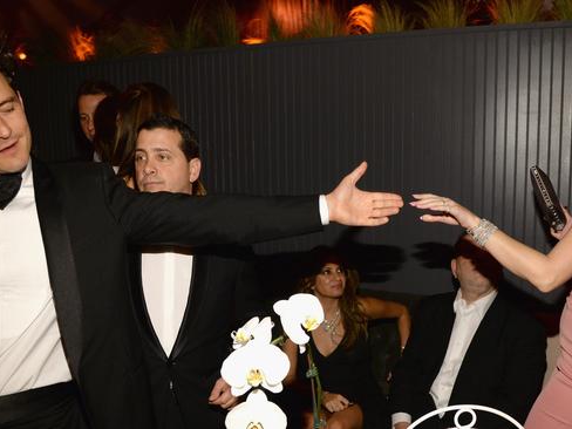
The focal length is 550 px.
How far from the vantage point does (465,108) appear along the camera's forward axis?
3.35 meters

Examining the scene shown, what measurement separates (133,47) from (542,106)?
3.22m

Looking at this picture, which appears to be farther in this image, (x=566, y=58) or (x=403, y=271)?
(x=403, y=271)

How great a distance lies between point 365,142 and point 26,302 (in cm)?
257

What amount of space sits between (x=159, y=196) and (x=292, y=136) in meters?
2.37

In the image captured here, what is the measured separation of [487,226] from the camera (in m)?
1.72

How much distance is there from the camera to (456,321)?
8.77ft

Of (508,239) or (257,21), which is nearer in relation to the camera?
(508,239)

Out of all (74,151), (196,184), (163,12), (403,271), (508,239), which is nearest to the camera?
(508,239)

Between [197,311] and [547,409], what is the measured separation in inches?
48.0

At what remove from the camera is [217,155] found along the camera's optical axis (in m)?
4.24

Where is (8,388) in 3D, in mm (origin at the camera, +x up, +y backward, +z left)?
(-474, -1537, 754)

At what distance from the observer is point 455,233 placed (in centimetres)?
347

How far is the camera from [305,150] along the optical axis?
3.89 metres

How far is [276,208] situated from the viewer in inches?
61.6

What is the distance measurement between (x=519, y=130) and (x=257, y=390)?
277 cm

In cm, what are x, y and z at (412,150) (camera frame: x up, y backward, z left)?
(42, -354, -82)

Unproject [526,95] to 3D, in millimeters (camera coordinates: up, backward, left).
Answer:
(711, -3196, -1438)

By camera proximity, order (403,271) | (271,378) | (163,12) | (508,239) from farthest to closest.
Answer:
(163,12), (403,271), (508,239), (271,378)

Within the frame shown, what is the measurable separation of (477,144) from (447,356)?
1383mm

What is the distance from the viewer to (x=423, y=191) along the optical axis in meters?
3.56

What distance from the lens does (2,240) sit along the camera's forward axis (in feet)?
5.09

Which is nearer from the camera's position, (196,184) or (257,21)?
(196,184)
